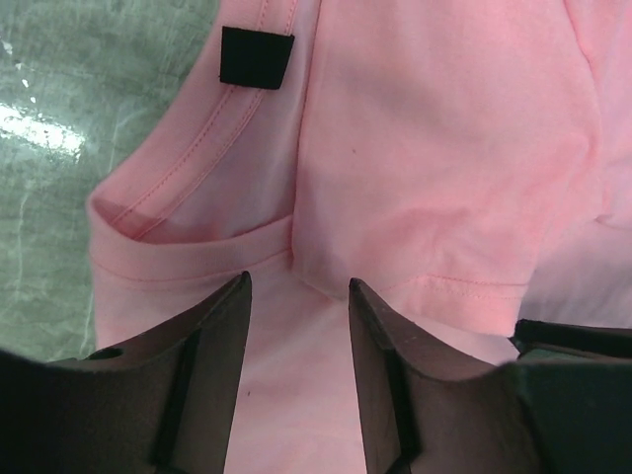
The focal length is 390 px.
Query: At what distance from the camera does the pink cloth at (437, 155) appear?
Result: 16.1 centimeters
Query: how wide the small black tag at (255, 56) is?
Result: 2.0 centimeters
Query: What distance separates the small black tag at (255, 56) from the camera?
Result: 11.6 centimeters
